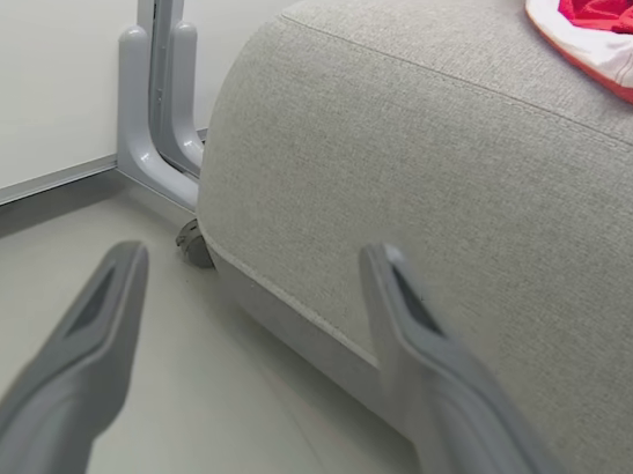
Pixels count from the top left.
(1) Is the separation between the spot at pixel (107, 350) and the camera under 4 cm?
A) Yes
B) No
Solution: B)
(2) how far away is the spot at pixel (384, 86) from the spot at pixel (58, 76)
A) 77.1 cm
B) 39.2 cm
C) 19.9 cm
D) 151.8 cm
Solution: B)
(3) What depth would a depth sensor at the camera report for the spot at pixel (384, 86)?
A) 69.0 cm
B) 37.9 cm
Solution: B)
